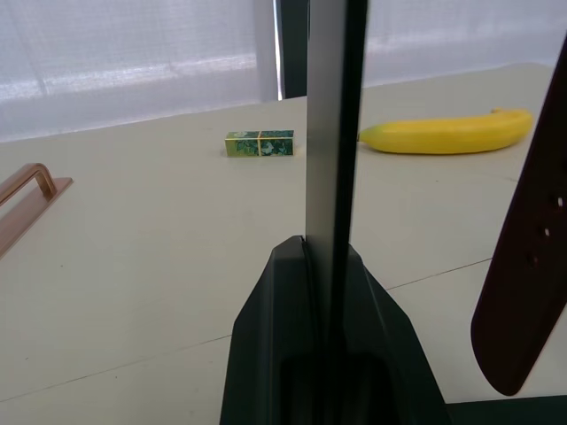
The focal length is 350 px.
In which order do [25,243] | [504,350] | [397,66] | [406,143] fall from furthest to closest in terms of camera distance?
[397,66] > [406,143] > [25,243] > [504,350]

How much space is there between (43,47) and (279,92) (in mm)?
393

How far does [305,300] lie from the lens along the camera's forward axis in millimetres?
71

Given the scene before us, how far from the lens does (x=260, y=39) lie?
62.9 cm

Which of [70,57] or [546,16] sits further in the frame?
[546,16]

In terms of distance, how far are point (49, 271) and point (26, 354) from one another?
7.2cm

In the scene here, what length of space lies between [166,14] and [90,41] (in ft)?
0.41

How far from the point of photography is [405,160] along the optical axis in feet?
1.12

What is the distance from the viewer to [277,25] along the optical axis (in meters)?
0.62

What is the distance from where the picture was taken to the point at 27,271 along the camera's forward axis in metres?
0.24

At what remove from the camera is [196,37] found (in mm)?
594

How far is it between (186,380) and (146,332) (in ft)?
0.13

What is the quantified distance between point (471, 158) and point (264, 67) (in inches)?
17.54

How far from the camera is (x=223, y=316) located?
19.8 cm

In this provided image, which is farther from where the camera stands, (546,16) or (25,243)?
(546,16)

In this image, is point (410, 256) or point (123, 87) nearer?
point (410, 256)

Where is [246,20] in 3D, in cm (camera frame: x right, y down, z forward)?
(-6.5, -33.8, 60.6)

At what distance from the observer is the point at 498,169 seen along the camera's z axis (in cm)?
31.4

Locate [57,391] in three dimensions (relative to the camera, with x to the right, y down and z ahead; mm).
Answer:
(-109, 85, 167)

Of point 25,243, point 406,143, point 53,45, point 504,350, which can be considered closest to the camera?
point 504,350

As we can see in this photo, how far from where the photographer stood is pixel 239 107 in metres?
0.52

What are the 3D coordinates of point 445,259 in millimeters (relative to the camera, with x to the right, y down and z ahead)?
(103, 29, 223)

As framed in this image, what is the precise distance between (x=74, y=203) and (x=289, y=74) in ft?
1.55
